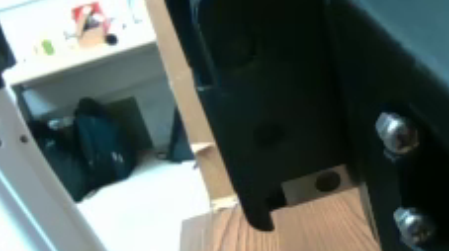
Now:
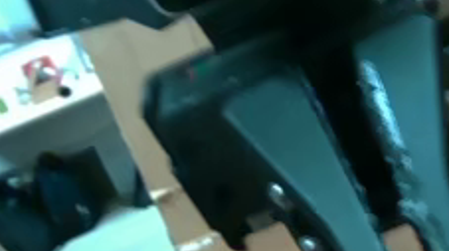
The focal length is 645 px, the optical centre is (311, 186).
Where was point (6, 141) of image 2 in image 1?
[50, 83]
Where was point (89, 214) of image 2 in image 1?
[124, 163]
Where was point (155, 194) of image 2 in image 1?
[195, 147]
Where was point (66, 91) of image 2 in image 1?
[112, 39]
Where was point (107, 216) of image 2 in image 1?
[141, 167]
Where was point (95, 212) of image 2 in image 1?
[130, 162]
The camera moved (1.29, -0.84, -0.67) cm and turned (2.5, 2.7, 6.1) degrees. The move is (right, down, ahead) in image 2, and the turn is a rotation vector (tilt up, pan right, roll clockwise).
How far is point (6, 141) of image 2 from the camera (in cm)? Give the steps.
Same point in image 1: (50, 83)
Lens distortion: small
Without the rotation = (50, 83) rotated by (-2.5, -2.7, -6.1) degrees = (7, 140)
Shift in x = 7 - 6 = 1 px, too small to triangulate
Estimated depth ~ 337.4 cm
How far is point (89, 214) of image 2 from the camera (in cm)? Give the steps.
Same point in image 1: (124, 163)
Lens distortion: small
Without the rotation = (124, 163) rotated by (-2.5, -2.7, -6.1) degrees = (91, 213)
Shift in x = 91 - 89 = 2 px, too small to triangulate
Estimated depth ~ 337.2 cm
